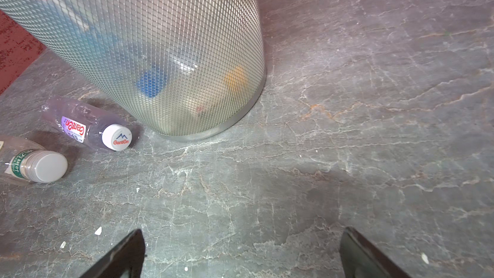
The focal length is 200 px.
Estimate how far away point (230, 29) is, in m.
0.191
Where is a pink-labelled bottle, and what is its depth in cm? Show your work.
Location: (97, 127)
Edge pixels: (77, 141), (95, 106)
Apparent span = sqrt((95 - 77)^2 + (141 - 106)^2) = 39 px
Physical span ≈ 5.6 cm
Depth = focal length * physical span / apparent span = 200 * 5.6 / 39 = 28.7 cm
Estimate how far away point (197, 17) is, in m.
0.164
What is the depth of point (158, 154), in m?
0.278
